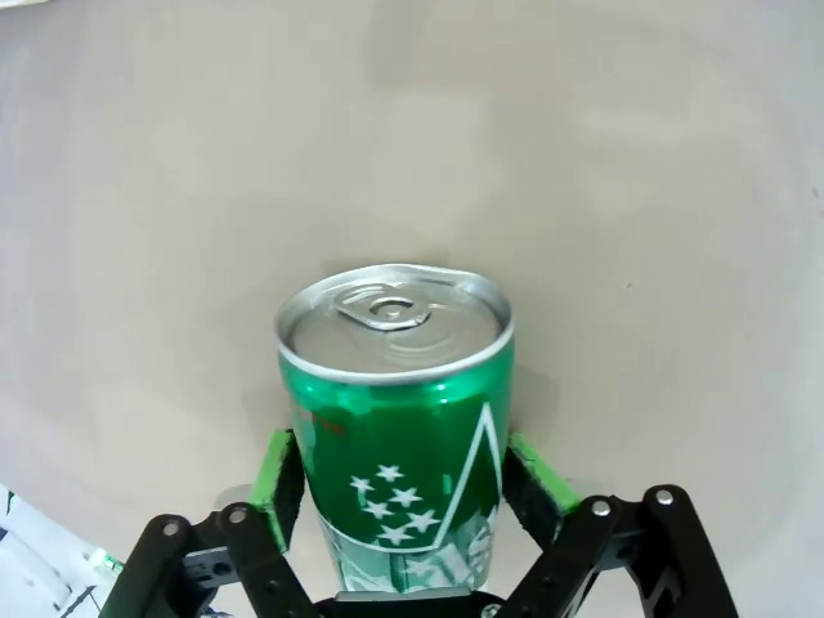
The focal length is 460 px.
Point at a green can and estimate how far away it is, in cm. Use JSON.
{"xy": [395, 350], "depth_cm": 9.1}
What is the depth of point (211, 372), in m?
0.149
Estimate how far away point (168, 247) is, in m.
0.129
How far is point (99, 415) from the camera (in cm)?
17.4
